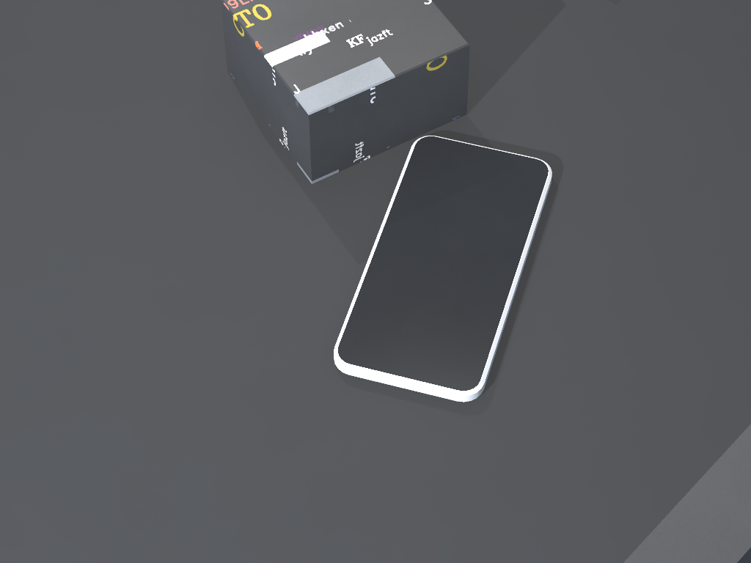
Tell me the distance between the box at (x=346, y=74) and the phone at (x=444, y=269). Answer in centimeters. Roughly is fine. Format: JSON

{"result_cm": 11}

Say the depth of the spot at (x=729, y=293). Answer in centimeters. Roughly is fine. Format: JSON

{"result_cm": 108}

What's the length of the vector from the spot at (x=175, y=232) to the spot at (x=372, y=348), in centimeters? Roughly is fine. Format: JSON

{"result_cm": 13}

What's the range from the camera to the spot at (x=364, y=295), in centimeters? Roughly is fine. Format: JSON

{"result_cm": 107}

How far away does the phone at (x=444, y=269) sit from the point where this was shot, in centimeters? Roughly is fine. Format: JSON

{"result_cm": 108}

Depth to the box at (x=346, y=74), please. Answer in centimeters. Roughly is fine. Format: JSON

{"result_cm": 110}

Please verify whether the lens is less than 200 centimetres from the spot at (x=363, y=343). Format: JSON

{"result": true}

